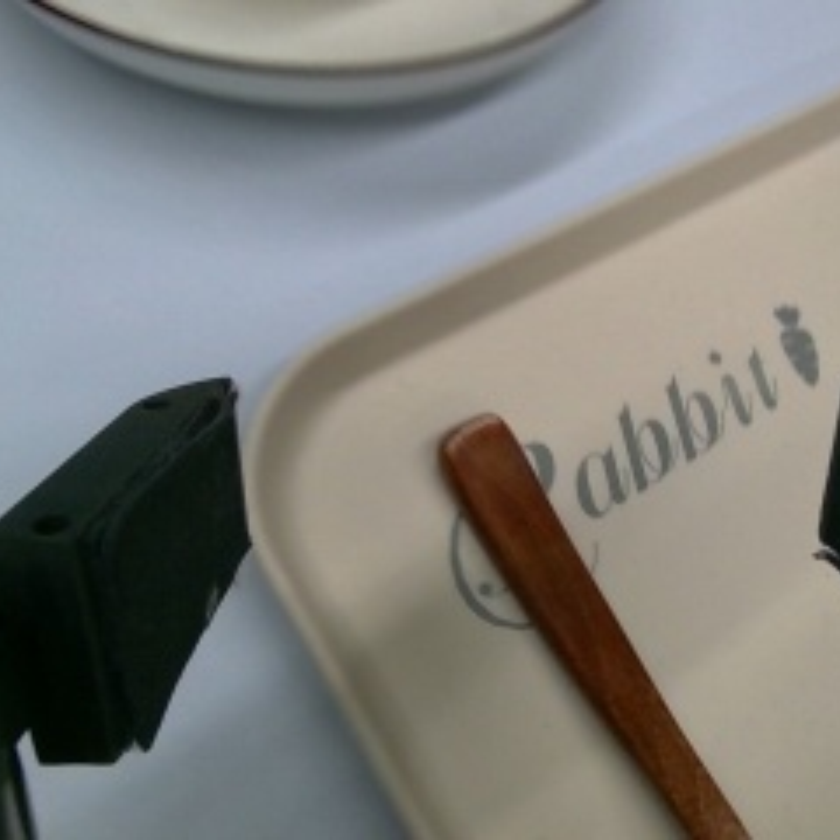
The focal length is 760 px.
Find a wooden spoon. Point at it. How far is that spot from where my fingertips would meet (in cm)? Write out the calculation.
Where the fingertips would meet: at (550, 433), depth: about 11.2 cm
Wooden spoon: at (582, 621), depth: about 14.3 cm
Ahead = object depth - fingertip depth = 14.3 - 11.2 = 3.1 cm
Right of the fingertips: about 0.9 cm
Down from the fingertips: about 3.6 cm
Straight-line distance = sqrt(ahead^2 + right^2 + down^2) = sqrt(3.1^2 + 0.9^2 + 3.6^2) = 4.8 cm
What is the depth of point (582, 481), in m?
0.155
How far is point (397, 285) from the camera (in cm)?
16.9
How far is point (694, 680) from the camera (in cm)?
14.3
